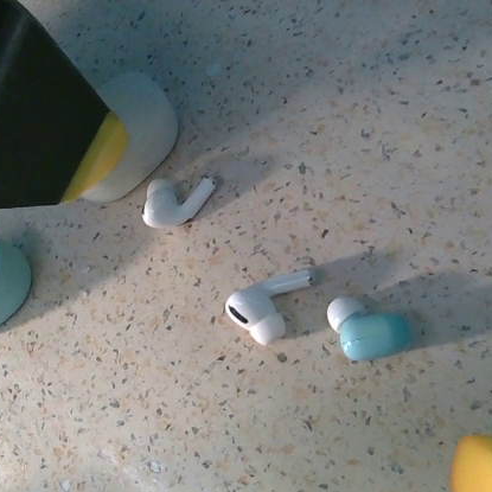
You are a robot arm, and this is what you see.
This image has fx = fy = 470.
the pale blue bud located at (371,333) from gripper fingertips = 0.07 metres.
